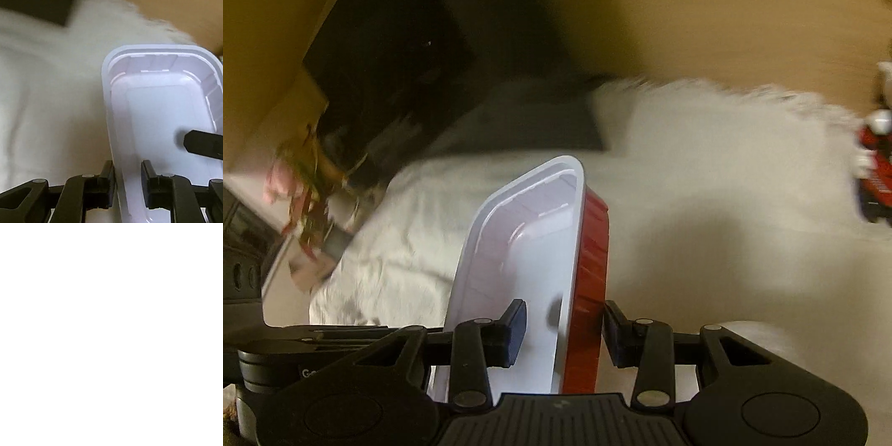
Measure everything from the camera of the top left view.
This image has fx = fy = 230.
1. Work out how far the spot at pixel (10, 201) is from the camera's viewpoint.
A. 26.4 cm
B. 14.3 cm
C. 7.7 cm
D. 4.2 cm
C. 7.7 cm
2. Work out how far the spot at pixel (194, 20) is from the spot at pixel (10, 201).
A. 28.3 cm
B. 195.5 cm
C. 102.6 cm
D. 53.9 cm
D. 53.9 cm
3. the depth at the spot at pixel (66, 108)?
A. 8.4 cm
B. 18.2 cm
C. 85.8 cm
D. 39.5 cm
D. 39.5 cm
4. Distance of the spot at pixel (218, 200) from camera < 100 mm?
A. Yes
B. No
A. Yes
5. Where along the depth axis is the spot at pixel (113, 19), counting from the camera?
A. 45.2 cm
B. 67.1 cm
A. 45.2 cm
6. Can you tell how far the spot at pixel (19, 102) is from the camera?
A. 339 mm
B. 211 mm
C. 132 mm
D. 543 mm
A. 339 mm
